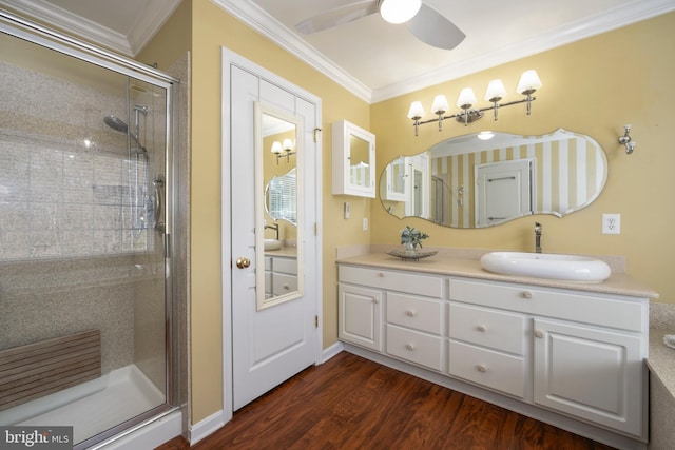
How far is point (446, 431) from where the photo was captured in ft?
4.98

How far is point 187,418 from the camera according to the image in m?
1.46

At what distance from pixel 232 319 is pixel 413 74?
250 centimetres

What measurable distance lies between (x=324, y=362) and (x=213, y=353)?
1014mm

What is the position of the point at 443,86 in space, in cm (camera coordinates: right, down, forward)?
(95, -124, 242)

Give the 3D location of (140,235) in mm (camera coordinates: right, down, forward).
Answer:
(-1300, 70, 1792)

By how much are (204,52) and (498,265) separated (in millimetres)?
2115

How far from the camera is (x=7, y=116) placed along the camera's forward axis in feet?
5.07

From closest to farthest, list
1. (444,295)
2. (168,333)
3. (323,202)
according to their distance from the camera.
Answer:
(168,333) < (444,295) < (323,202)

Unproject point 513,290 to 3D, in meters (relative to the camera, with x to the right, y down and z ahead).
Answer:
(1.04, 0.39, 1.61)

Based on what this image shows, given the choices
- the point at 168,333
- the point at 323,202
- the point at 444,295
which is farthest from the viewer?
the point at 323,202

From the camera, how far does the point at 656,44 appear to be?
65.6 inches

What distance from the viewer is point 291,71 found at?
2010 millimetres

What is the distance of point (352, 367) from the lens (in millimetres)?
2189

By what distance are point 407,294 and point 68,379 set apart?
2324 mm

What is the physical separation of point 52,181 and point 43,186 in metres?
0.05

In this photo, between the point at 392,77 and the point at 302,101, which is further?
the point at 392,77

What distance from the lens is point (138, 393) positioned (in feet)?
5.71

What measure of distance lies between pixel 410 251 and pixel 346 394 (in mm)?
1163

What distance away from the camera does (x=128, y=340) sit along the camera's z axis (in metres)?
2.02

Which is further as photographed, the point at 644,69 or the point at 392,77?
the point at 392,77

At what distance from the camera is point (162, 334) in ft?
5.37

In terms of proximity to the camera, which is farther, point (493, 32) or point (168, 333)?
point (493, 32)
